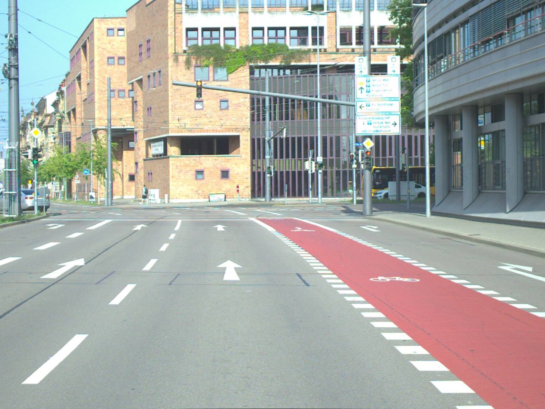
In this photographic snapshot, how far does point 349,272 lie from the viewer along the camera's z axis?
20.4 metres

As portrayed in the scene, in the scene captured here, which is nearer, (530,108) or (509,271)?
(509,271)

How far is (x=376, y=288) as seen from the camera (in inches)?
685

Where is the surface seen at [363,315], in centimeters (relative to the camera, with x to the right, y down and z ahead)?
(106, 129, 1366)

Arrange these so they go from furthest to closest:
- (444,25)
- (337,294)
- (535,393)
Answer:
1. (444,25)
2. (337,294)
3. (535,393)

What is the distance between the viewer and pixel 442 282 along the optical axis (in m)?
18.8

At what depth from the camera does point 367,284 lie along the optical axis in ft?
59.6

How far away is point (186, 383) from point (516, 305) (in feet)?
23.9

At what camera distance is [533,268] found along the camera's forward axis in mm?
22249

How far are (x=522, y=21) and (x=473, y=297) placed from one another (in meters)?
22.8

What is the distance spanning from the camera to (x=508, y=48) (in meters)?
38.1

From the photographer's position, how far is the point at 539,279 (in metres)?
19.6

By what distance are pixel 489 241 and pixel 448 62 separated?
17593 mm

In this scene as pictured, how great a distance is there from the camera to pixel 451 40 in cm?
4760

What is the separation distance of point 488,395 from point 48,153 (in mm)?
48013

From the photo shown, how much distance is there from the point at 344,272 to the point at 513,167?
23.2 meters

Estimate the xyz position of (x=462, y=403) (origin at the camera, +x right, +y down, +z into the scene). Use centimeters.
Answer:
(134, 139, 820)

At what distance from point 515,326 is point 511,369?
313 centimetres

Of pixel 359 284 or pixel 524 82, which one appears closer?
pixel 359 284

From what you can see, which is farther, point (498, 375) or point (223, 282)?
point (223, 282)

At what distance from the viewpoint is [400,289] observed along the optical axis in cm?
1738

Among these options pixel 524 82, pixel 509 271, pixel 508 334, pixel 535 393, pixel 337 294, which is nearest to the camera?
pixel 535 393

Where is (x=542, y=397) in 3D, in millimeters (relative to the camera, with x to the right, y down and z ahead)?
(1948, 1386, 8450)
